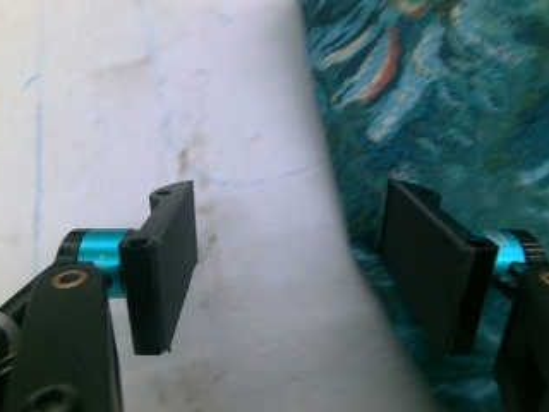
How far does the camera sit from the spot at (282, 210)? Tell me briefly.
I'd estimate 12.1 cm.
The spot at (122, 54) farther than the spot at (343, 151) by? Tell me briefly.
About 4.4 cm further away.
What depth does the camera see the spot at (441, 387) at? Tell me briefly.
I'd say 8.4 cm.
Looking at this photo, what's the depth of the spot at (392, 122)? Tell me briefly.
It's 12.4 cm away.
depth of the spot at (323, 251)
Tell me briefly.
Maybe 11.3 cm.
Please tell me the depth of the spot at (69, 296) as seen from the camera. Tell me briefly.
Maybe 6.1 cm.
